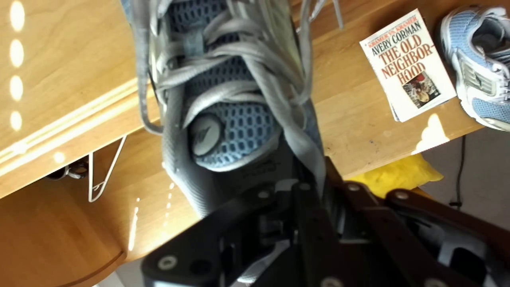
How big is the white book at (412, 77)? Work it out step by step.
Actual size ≈ 17.5 cm
Endpoints: (388, 25), (427, 109)
Size in pixels = √((427 − 388)² + (109 − 25)²) = 93 px
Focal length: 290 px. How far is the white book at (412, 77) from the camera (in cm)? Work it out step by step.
Distance = focal length × actual size / size in pixels = 290 × 17.5 / 93 = 54.6 cm
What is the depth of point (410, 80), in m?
0.55
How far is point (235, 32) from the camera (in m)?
0.13
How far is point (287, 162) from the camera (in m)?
0.15
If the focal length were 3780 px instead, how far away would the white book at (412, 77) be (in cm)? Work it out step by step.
Distance = focal length × actual size / size in pixels = 3780 × 17.5 / 93 = 711.3 cm
